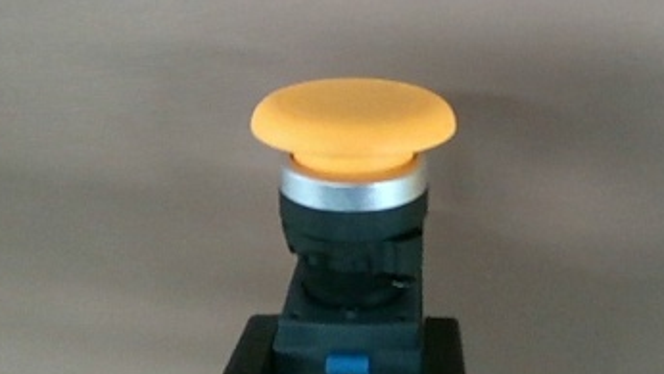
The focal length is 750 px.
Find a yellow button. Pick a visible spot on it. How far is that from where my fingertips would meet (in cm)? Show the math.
Where the fingertips would meet: at (357, 361), depth ≈ 16.4 cm
Yellow button: at (354, 156), depth ≈ 13.6 cm
Ahead = object depth - fingertip depth = 13.6 - 16.4 = -2.8 cm
Right of the fingertips ≈ 0.1 cm
Down from the fingertips ≈ -4.8 cm
Total distance = sqrt(ahead^2 + right^2 + down^2) = sqrt((-2.8)^2 + 0.1^2 + (-4.8)^2) = 5.6 cm
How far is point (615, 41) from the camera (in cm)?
21.1
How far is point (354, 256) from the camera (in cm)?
13.7
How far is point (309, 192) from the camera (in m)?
0.14
